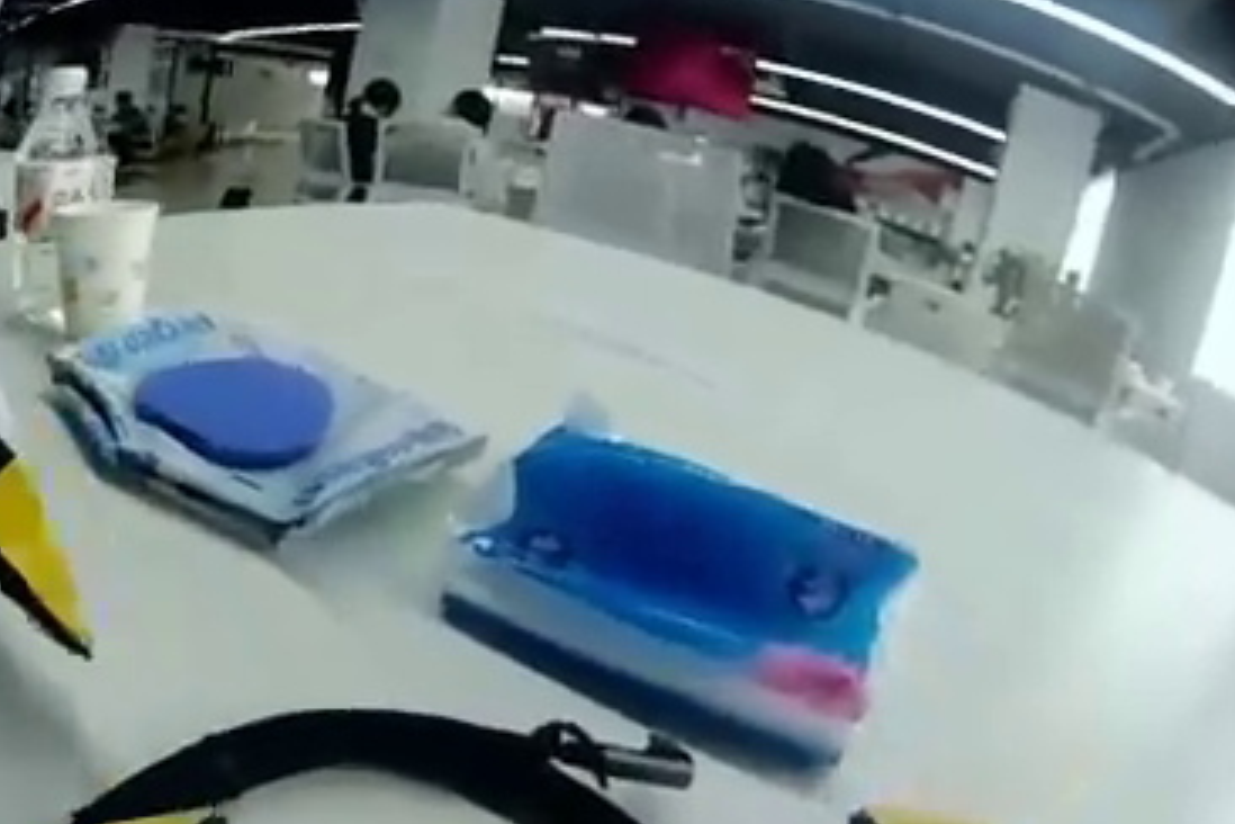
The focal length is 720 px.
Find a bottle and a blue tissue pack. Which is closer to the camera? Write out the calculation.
Bottle: pixel (65, 170), depth ≈ 36.1 cm
Blue tissue pack: pixel (686, 596), depth ≈ 21.3 cm
Comparison: 21.3 < 36.1
Closer: blue tissue pack
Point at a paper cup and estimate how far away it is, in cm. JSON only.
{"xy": [102, 241], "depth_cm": 35.1}
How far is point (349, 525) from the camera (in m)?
0.267
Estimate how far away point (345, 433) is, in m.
0.290
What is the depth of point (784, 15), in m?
3.982
